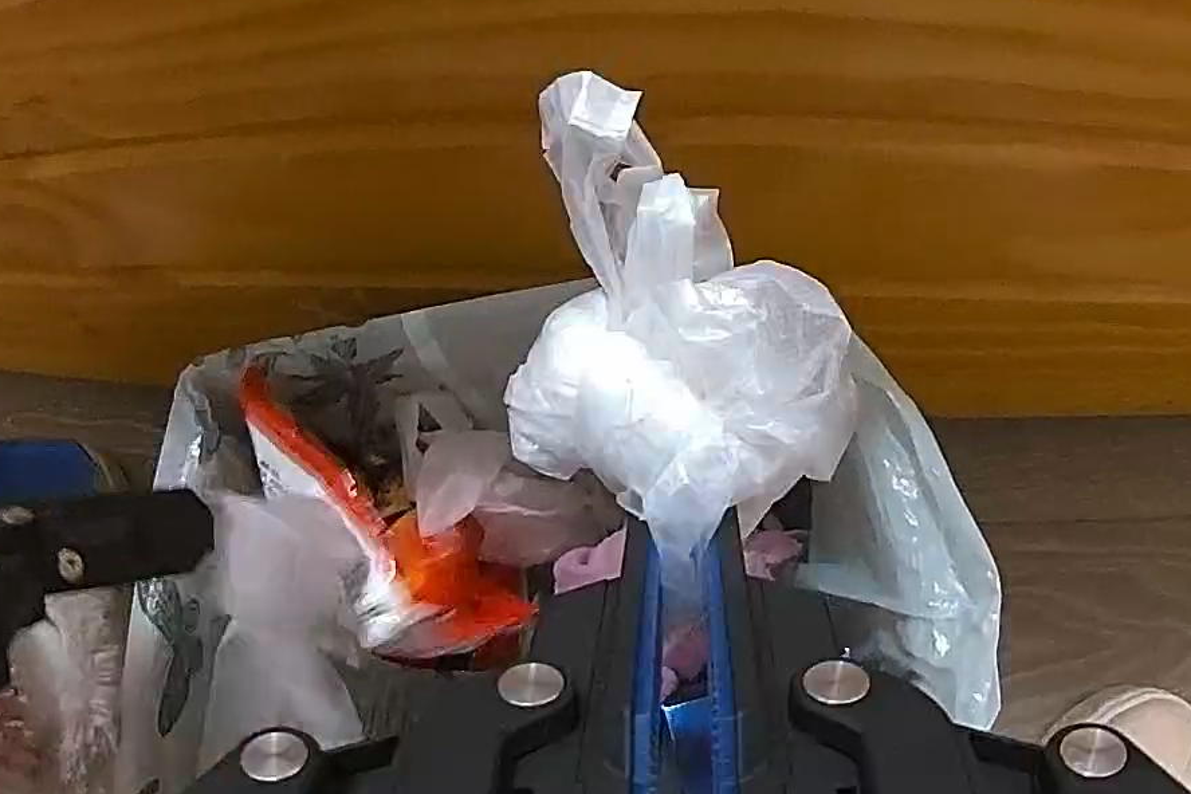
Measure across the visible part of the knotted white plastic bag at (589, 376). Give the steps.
Actual size ≈ 5.0 cm
Opposite edges: (512, 451), (730, 242)
Size in the image = √((730 - 512)² + (451 - 242)²) = 302 px
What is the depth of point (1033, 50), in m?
0.20
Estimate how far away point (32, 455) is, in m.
0.16
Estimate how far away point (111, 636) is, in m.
0.33
